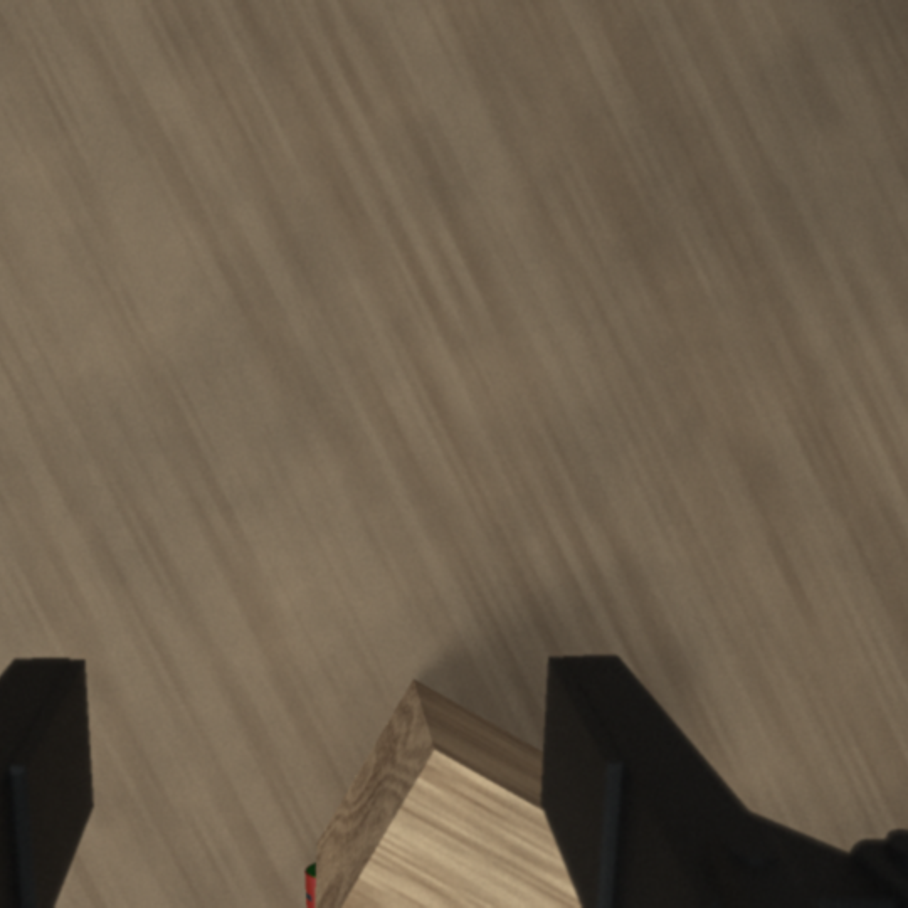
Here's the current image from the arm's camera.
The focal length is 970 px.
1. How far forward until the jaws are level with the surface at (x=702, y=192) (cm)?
About 17.5cm along the axis.
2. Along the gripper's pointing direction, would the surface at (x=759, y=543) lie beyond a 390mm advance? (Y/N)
N.
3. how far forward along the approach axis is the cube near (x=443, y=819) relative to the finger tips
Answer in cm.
Approximately 9.0cm.
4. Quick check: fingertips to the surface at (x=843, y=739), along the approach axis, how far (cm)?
Close to 14.8cm.
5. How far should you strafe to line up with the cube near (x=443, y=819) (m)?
My estimate is 0.031m right.
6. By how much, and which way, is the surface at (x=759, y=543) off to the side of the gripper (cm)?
That's 13.6cm right.
